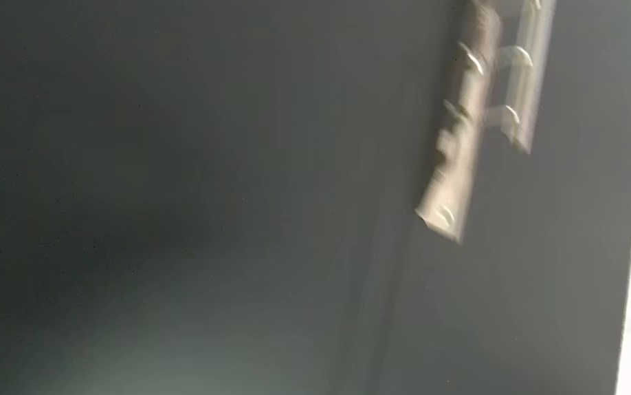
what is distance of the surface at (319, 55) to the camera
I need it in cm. 15.7 cm.
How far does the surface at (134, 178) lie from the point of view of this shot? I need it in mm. 113 mm.
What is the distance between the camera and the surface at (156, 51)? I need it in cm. 11.7 cm.
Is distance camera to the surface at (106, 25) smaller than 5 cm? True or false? False.
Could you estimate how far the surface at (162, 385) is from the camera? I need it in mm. 120 mm.
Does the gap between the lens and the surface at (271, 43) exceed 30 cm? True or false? False.
